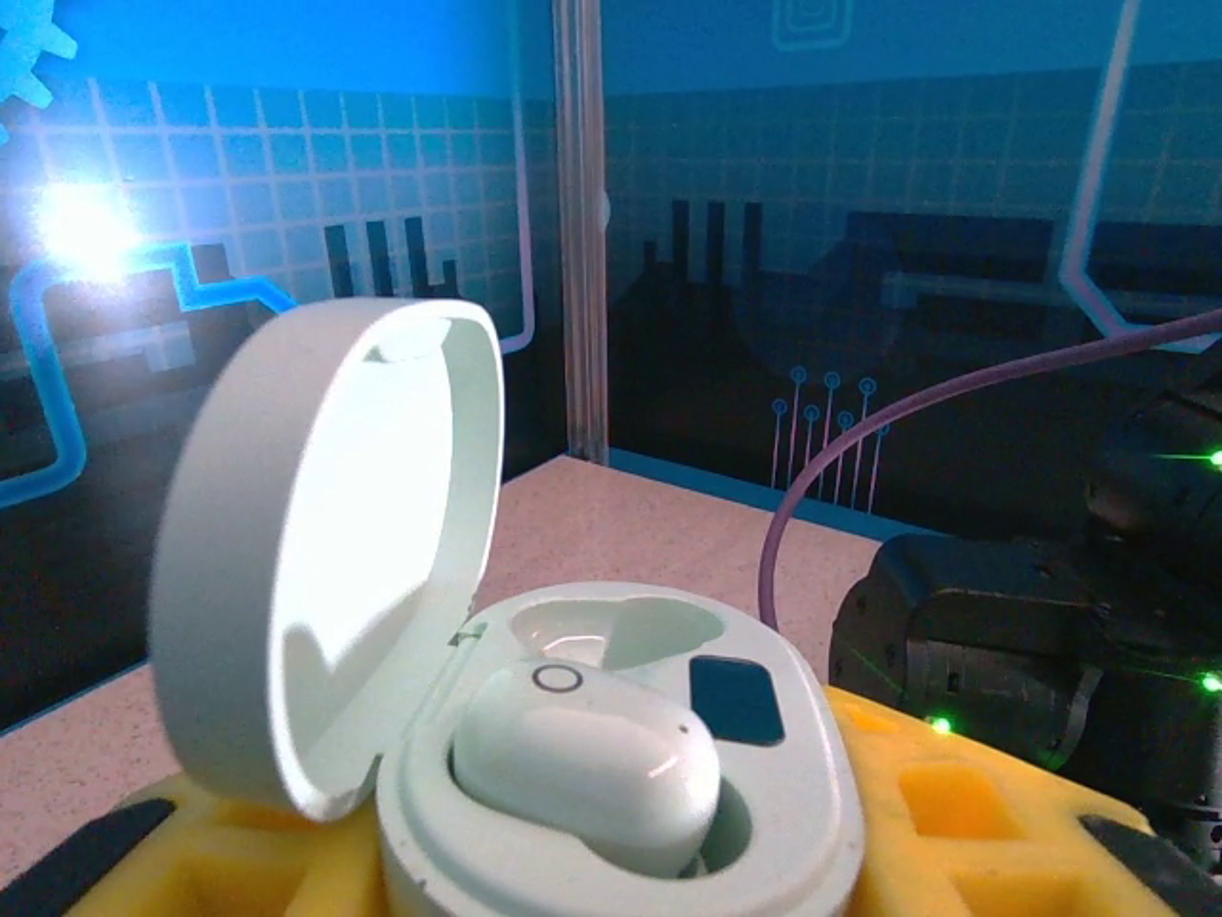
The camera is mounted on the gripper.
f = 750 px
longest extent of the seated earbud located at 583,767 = 2 centimeters
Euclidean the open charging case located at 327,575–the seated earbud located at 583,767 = 3 centimeters
